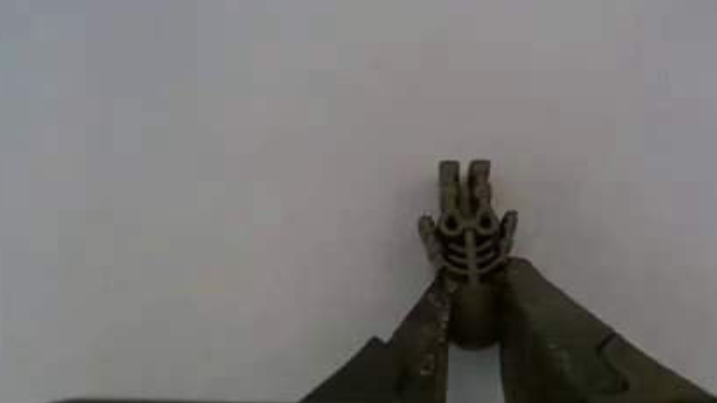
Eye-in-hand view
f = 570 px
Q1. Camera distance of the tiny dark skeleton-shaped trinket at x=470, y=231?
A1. around 102 mm

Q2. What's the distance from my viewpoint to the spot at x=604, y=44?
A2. around 118 mm

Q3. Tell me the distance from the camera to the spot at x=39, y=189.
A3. around 120 mm

